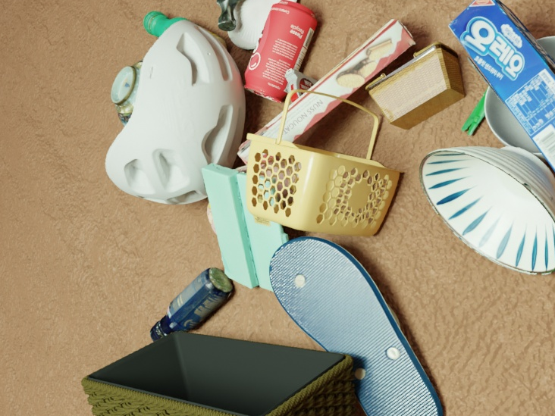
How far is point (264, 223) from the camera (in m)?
0.99
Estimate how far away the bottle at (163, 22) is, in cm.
124.4
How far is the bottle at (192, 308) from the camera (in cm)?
107.9
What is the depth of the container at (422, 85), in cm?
88.4
